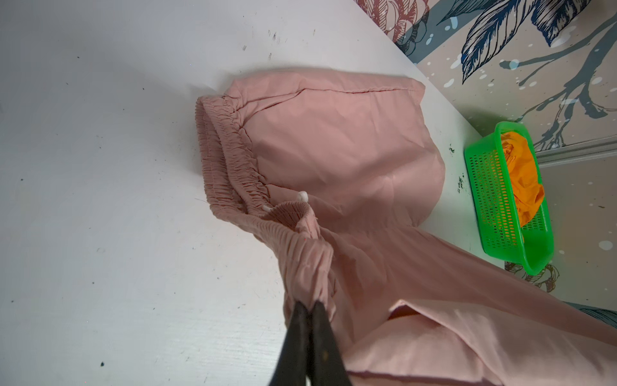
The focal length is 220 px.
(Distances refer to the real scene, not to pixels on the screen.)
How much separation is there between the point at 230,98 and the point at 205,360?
0.293m

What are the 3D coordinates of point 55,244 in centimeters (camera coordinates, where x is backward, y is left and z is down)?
(-19.8, 23.0, 4.8)

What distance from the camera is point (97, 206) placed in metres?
0.216

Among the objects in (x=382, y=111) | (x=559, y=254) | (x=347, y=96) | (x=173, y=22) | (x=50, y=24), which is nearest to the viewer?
(x=50, y=24)

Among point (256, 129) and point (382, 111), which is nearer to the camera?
point (256, 129)

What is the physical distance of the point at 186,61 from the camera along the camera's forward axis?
275 mm

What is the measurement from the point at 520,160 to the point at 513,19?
0.399m

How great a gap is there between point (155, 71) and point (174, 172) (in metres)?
0.115

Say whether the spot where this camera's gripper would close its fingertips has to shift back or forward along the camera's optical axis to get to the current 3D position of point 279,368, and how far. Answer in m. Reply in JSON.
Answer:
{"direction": "back", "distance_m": 0.032}

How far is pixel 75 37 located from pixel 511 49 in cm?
78.4

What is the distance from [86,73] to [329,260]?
0.306 metres

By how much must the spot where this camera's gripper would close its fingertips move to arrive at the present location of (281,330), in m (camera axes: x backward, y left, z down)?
(-0.199, 0.034, 0.130)

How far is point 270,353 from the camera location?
28.2cm

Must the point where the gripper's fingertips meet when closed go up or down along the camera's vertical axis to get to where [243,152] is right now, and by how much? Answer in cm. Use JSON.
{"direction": "up", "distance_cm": 9.1}

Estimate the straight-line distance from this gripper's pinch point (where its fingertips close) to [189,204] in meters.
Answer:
0.217

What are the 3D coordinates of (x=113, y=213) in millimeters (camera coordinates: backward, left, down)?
(-221, 198, 24)

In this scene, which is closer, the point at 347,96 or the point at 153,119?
the point at 153,119

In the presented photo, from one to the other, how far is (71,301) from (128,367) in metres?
0.079

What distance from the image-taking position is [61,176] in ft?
0.675

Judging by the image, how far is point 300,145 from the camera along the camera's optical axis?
32.9cm

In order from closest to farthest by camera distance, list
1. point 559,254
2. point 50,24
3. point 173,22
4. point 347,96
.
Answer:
point 50,24
point 173,22
point 347,96
point 559,254

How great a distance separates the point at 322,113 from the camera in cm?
36.1

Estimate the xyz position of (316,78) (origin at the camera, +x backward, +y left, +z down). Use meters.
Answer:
(-0.356, -0.016, -0.167)

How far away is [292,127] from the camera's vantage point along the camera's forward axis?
1.078 feet

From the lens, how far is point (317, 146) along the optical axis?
1.133ft

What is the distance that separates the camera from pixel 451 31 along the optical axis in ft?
1.637

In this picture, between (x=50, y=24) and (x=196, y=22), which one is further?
(x=196, y=22)
